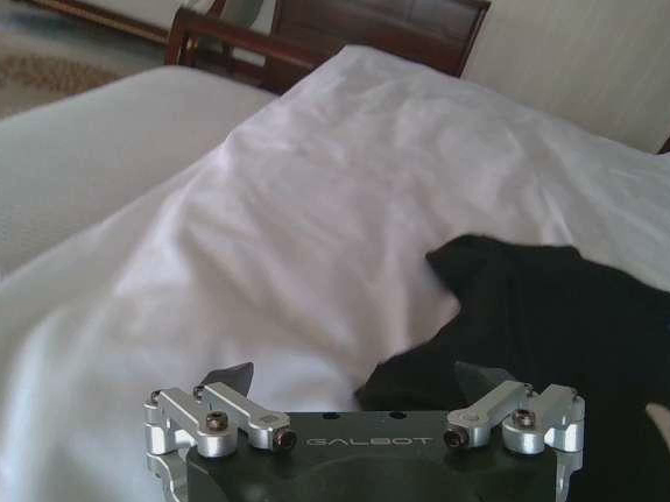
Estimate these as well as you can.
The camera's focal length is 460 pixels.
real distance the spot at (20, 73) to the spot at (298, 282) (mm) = 2505
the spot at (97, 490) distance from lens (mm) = 160
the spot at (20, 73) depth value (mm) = 2164
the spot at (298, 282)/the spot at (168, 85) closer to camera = spot at (298, 282)
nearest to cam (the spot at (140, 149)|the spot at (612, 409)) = spot at (612, 409)
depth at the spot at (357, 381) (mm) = 251
